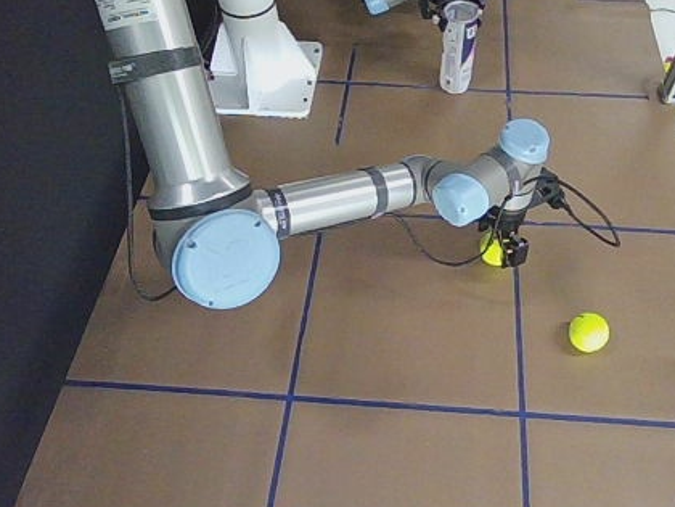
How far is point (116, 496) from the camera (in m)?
0.932
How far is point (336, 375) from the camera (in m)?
1.044
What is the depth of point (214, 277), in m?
0.640
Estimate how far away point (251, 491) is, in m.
0.936
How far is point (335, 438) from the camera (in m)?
0.982
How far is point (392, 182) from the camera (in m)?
0.930
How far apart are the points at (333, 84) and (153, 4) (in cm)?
90.7
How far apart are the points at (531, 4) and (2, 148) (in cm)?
134.6
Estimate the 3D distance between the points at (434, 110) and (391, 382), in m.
0.685
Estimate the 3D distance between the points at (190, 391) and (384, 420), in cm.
34.2
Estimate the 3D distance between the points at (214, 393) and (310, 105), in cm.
70.7
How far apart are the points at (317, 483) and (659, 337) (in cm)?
65.6
